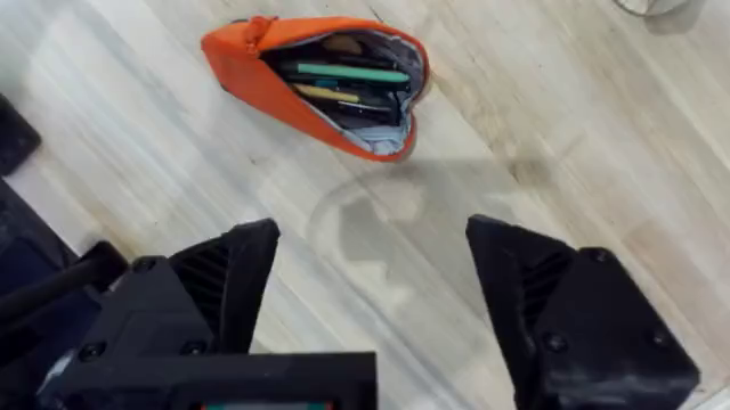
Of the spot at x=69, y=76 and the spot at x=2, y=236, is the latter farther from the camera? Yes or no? yes
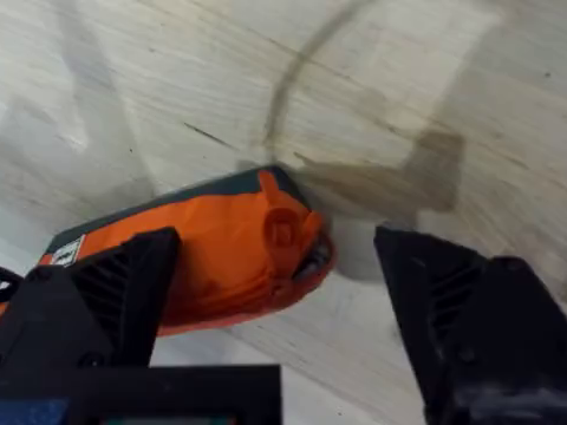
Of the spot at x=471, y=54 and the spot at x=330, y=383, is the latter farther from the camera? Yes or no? yes
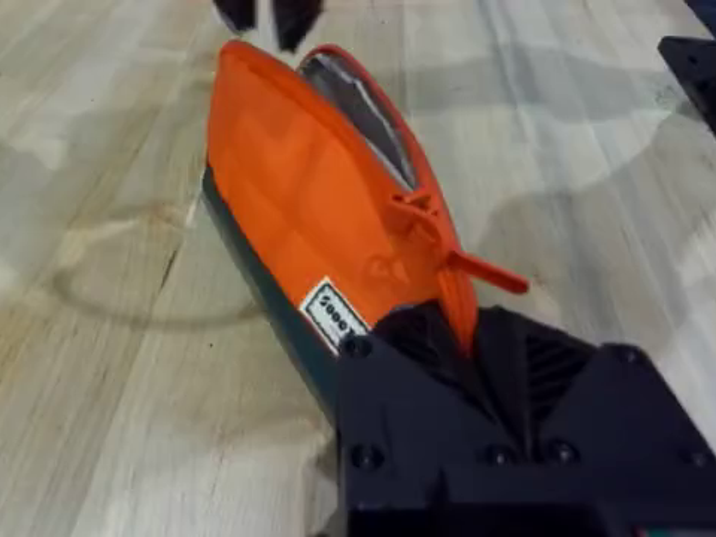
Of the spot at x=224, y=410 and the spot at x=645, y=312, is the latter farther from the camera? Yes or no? yes
